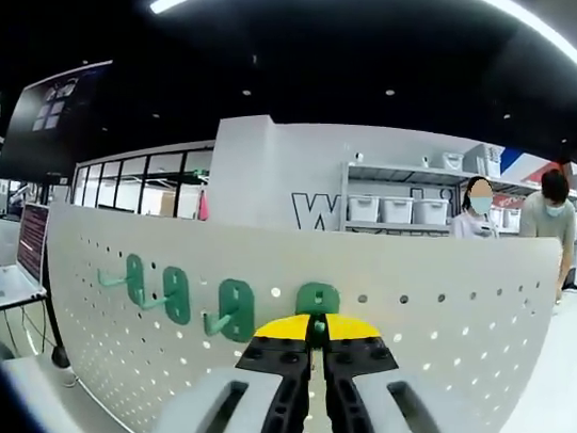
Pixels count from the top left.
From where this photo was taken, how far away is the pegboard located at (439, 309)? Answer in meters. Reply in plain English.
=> I'd say 0.11 m.
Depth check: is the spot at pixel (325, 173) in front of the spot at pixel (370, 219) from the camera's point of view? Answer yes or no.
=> No.
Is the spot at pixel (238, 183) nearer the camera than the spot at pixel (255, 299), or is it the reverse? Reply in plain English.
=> The nearer one is the spot at pixel (255, 299).
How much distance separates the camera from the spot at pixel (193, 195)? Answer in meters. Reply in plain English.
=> Estimated at 3.67 m.
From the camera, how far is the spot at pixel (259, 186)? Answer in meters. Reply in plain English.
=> Somewhere near 2.61 m.
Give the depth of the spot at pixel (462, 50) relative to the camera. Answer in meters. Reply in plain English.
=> 1.15 m, roughly.
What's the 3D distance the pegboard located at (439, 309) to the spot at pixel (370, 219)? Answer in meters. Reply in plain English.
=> It's about 1.93 m.
